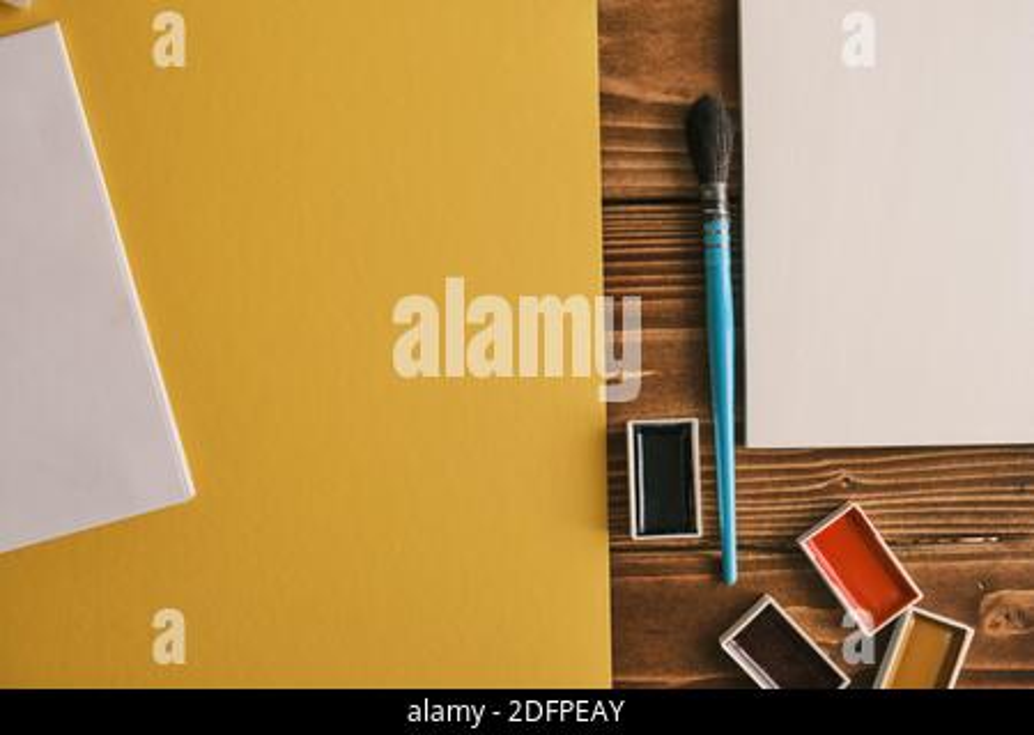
Input: Determine whether the yellow watercolor pan located at 924,653 is located at a distance greater than 20 centimetres from the camera. Answer yes or no.
Output: yes
Input: Determine whether the spot at pixel 24,513 is located at a distance greater than 60 centimetres from the camera. Answer yes or no.
Output: no
Input: Determine whether the orange watercolor pan located at 860,568 is located at a distance greater than 70 centimetres from the camera. Answer yes or no.
Output: no
Input: Determine whether the black watercolor pan located at 665,478 is located at a distance greater than 80 centimetres from the camera. Answer yes or no.
Output: no
